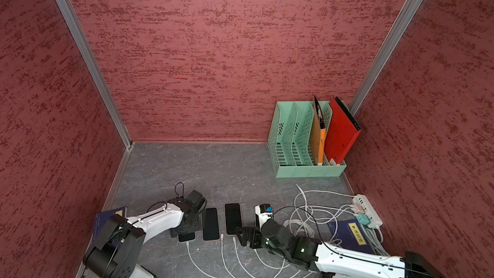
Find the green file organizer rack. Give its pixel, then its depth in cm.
(286, 138), 118.1 cm
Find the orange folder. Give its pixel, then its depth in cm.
(318, 149), 95.3 cm
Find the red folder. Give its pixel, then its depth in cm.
(337, 144), 95.0 cm
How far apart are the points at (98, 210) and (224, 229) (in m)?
0.590
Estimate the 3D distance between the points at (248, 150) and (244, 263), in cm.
59.5
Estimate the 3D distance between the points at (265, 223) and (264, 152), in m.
0.619
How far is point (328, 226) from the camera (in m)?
0.924
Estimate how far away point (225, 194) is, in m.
1.022
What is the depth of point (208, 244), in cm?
87.1
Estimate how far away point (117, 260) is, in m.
0.440
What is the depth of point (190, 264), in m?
0.826
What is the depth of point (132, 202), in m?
1.001
